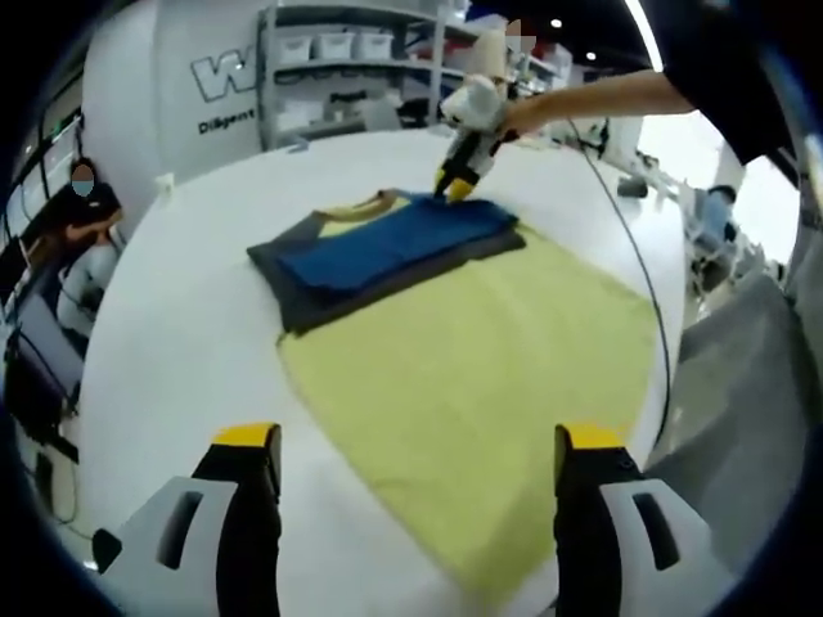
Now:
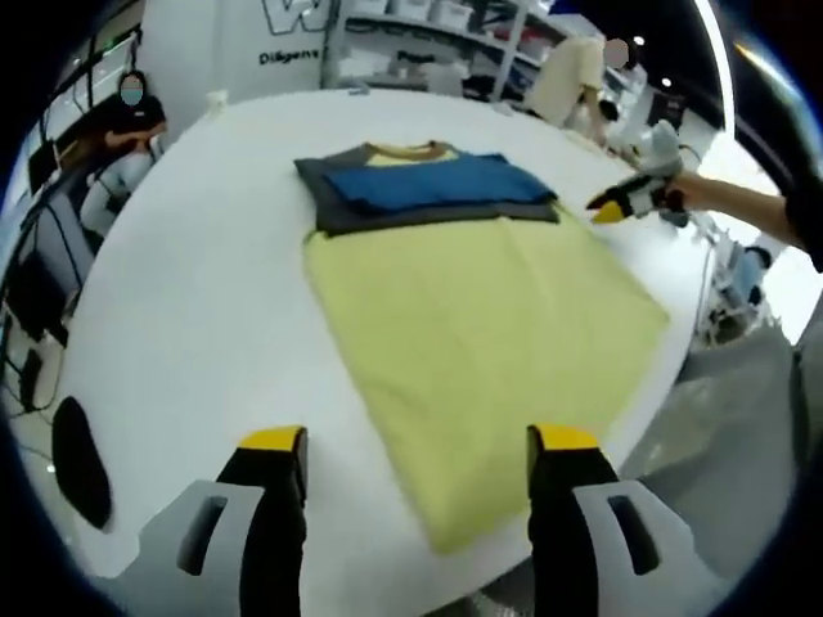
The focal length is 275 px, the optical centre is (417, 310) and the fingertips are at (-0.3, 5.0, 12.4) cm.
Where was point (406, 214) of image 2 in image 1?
[371, 288]
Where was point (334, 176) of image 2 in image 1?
[290, 261]
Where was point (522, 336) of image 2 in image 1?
[514, 385]
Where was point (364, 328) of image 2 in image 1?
[357, 426]
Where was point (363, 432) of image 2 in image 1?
[382, 523]
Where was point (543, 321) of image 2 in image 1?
[533, 362]
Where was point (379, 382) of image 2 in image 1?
[389, 480]
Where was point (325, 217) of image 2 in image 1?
[290, 314]
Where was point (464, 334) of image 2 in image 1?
[456, 403]
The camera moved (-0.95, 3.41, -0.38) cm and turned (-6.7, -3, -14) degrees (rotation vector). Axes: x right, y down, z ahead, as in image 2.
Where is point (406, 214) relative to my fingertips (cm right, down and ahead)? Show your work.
In image 1: (371, 288)
Lens distortion: too large to triangulate
Estimated depth ~ 25.1 cm
Right of the camera ~ -1.0 cm
Down from the camera ~ -9.2 cm
From the fingertips = (right, down, depth) - fingertips = (-1.0, -9.2, 25.1) - (-0.3, 5.0, 12.4) = (-0.7, -14.2, 12.7) cm
Is that point where the fingertips would close? no
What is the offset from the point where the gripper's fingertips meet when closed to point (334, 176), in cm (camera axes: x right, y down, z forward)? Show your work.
In image 1: (290, 261)
Lens distortion: too large to triangulate
Estimated depth ~ 26.2 cm
Right of the camera ~ -8.8 cm
Down from the camera ~ -14.4 cm
From the fingertips = (right, down, depth) - fingertips = (-8.8, -14.4, 26.2) - (-0.3, 5.0, 12.4) = (-8.5, -19.4, 13.8) cm
Is that point where the fingertips would close? no
